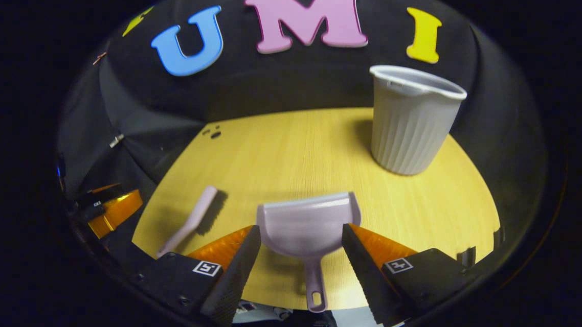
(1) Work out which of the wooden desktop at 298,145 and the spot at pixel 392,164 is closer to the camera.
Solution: The spot at pixel 392,164
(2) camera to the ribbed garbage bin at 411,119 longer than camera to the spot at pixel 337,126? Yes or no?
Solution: No
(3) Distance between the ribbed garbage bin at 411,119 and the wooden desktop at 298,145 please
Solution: 31.3 cm
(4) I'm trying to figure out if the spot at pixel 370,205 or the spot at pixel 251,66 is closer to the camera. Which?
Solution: The spot at pixel 370,205
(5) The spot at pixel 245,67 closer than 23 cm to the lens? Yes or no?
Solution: No
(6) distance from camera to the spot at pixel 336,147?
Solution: 44.0 cm
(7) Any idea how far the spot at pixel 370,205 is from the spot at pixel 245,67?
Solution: 49.1 cm
